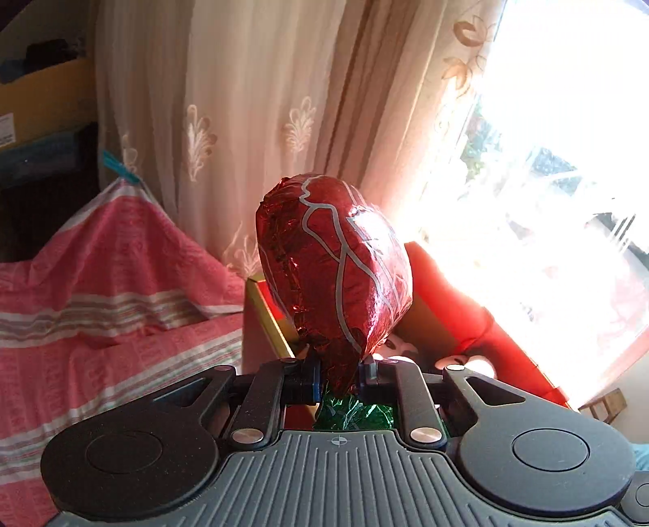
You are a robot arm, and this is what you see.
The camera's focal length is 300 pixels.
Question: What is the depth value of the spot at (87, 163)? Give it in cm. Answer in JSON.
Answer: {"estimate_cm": 33.2}

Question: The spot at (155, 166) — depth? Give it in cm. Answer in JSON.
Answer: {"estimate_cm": 33.7}

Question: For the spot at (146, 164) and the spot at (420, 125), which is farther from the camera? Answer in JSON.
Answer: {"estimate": "spot at (420, 125)"}

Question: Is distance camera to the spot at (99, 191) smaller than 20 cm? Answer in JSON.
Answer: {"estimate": false}

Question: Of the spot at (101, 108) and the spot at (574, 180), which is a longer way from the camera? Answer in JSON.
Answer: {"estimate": "spot at (574, 180)"}

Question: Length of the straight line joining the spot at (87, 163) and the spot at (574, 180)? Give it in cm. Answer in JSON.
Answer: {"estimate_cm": 90.0}

